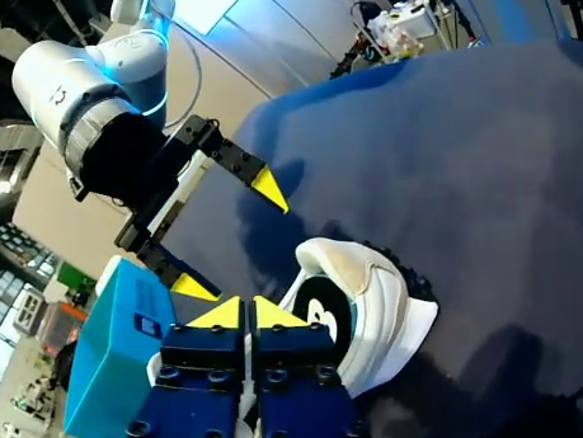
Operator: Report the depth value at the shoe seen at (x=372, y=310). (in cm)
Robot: 14.8 cm
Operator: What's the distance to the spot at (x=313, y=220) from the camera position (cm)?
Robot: 37.3 cm
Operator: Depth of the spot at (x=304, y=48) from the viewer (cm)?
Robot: 211.6 cm
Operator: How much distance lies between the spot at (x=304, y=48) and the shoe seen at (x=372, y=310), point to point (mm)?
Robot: 2541 mm
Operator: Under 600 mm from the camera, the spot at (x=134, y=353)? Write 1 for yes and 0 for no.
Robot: 1
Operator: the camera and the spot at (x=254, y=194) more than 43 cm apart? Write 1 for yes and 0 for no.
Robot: 1
